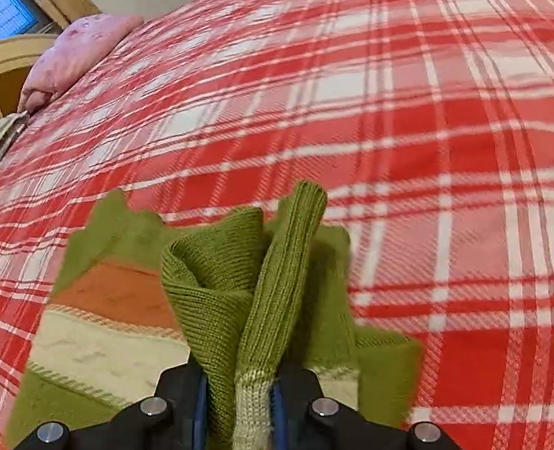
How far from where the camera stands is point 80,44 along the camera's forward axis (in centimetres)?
109.5

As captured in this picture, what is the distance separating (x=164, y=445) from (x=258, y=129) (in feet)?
0.859

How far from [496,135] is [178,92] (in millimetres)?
381

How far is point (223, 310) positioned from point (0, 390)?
1.046 feet

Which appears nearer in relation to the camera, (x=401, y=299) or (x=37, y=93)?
(x=401, y=299)

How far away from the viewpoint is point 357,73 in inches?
11.20

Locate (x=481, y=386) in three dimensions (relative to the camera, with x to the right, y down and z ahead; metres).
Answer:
(0.089, 0.065, 0.113)

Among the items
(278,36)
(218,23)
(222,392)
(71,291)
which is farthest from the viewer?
(218,23)

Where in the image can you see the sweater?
(259, 292)

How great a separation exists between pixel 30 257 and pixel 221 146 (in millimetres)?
293

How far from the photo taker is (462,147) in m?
0.189

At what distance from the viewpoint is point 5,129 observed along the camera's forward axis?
935mm

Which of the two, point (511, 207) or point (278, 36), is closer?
point (511, 207)

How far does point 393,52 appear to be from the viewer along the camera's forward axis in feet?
0.938

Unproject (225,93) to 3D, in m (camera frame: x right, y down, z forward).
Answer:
(-0.054, -0.147, 0.356)

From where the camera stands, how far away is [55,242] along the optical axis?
334 millimetres

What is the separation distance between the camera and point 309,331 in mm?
130

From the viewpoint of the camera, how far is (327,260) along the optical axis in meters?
0.150
